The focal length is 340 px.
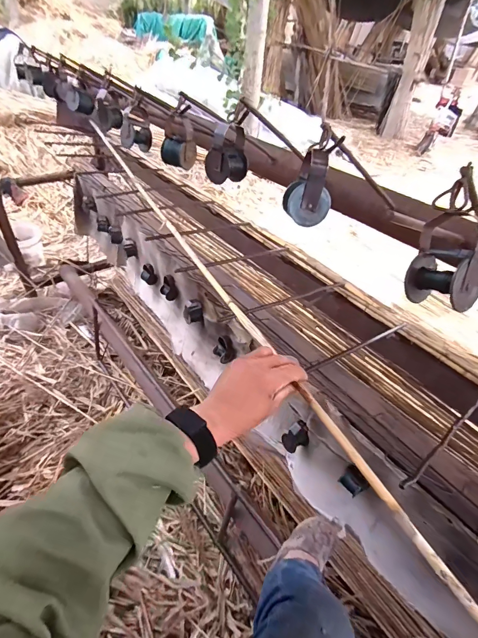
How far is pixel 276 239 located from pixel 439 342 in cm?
44.4

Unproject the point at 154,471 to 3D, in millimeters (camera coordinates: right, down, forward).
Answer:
(-73, 133, 300)

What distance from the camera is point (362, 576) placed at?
993 mm

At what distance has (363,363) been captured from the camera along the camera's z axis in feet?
2.908

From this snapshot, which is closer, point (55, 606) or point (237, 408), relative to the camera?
point (55, 606)

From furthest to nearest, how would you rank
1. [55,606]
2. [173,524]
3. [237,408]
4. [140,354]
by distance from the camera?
[140,354]
[173,524]
[237,408]
[55,606]

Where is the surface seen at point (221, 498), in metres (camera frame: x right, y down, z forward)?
(-0.058, 0.592, 1.139)

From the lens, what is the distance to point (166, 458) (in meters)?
0.305

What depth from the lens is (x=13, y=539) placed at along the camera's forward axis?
0.245 metres

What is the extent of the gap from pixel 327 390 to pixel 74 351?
4.414 feet

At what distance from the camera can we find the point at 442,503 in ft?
1.806

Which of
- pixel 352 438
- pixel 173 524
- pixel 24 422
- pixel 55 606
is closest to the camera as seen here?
pixel 55 606

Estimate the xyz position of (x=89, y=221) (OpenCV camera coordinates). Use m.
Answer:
(-0.759, -0.495, 1.741)

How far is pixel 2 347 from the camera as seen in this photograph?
162.8cm

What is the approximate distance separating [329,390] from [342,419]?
5.9 cm

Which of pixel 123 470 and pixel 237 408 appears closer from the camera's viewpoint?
pixel 123 470

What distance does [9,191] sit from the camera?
4.921 ft

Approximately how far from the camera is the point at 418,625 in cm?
90.0

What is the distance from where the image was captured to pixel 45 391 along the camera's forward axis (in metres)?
1.410

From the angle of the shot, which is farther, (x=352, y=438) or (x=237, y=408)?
(x=352, y=438)

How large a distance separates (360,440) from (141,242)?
40.36 inches

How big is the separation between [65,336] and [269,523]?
126.7cm

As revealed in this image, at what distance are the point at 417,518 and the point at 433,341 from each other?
30.8cm
